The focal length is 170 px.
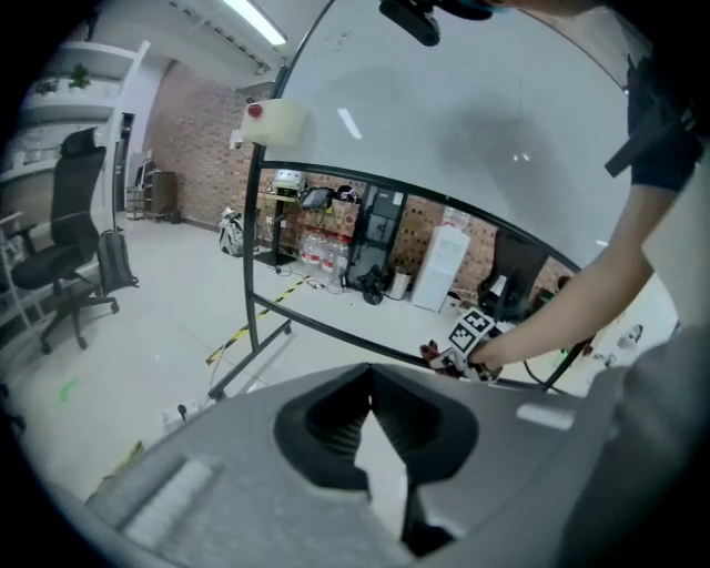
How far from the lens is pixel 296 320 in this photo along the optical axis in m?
0.498

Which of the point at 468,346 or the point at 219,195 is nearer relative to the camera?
the point at 468,346

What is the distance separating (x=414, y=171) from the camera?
0.929 ft

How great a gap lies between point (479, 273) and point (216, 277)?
2.563 m

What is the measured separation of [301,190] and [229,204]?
1.392 meters

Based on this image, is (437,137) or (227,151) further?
(227,151)

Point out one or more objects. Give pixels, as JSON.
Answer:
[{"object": "whiteboard", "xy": [467, 112]}]

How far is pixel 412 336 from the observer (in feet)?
3.693

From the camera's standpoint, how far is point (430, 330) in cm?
125.0

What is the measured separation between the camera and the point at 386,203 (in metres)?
1.264

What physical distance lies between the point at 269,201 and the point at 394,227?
1601mm

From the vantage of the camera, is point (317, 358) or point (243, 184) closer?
point (317, 358)

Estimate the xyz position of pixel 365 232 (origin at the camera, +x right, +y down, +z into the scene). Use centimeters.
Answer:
(3.2, -42.2, 137.1)

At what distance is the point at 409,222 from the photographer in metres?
1.626

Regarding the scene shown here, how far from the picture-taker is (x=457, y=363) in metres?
0.342

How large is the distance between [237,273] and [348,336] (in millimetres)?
1345

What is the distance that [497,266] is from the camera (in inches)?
42.54

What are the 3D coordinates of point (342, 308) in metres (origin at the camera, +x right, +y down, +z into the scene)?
(-0.145, 0.197, 1.237)
